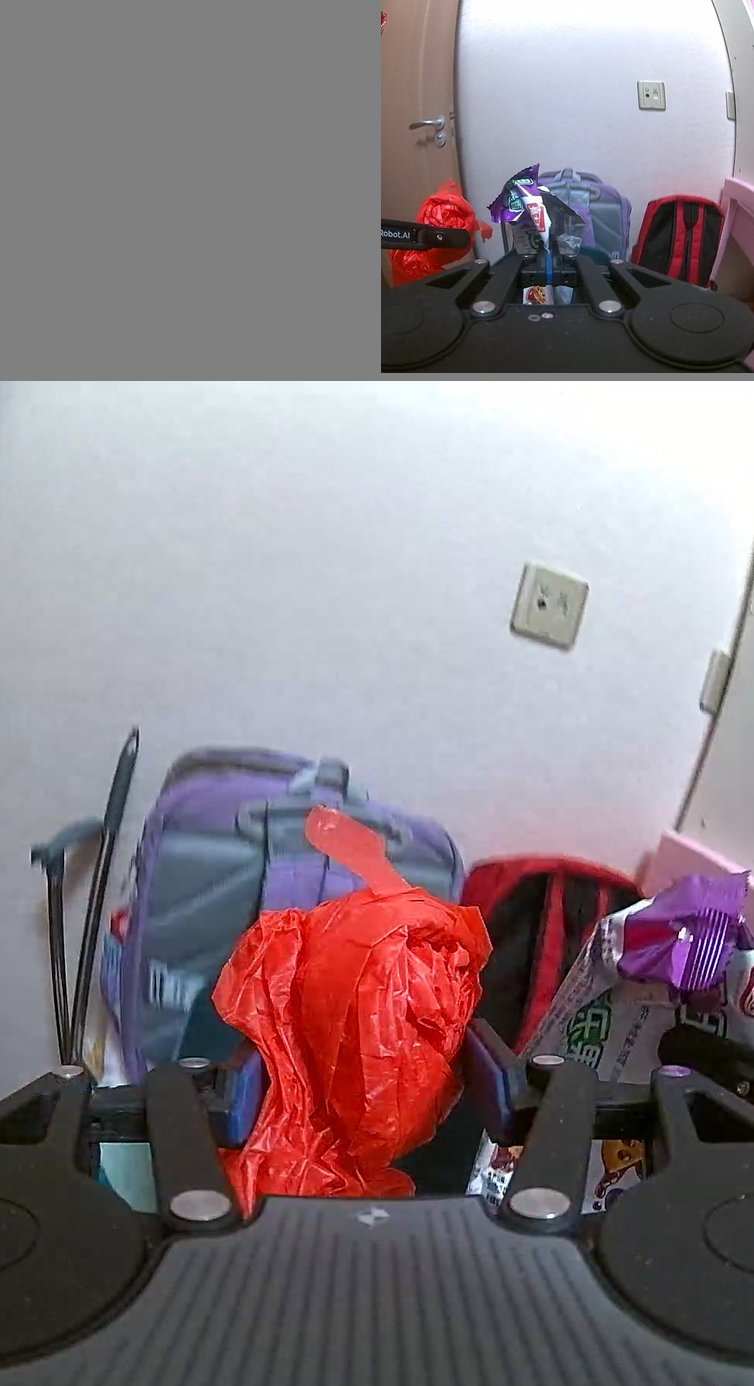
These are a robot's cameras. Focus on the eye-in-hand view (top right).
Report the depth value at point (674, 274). Around 526 millimetres
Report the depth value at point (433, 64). Around 602 millimetres
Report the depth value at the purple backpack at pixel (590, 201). Around 509 millimetres
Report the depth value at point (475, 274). Around 73 millimetres
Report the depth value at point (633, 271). Around 83 millimetres
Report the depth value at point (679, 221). Around 545 millimetres
